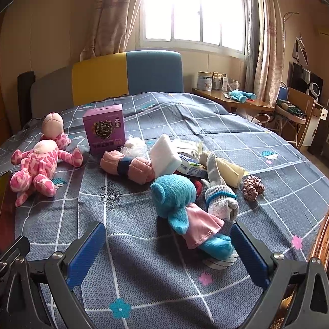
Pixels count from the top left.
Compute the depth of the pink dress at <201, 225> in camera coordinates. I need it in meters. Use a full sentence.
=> Seen from the camera, the pink dress at <201, 225> lies at a depth of 0.183 meters.
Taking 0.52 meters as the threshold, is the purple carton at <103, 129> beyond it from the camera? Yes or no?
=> no
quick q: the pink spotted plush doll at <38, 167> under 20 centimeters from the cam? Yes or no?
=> no
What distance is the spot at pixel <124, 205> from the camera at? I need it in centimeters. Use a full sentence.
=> Relative to the camera, the spot at pixel <124, 205> sits at a depth of 26.3 centimeters.
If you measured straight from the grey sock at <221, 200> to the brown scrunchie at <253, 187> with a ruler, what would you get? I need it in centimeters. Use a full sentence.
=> The estimated distance from the brown scrunchie at <253, 187> to the grey sock at <221, 200> is 10.0 centimeters.
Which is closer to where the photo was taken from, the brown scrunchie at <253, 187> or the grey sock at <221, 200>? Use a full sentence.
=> Between the brown scrunchie at <253, 187> and the grey sock at <221, 200>, the one that comes first in depth is the grey sock.
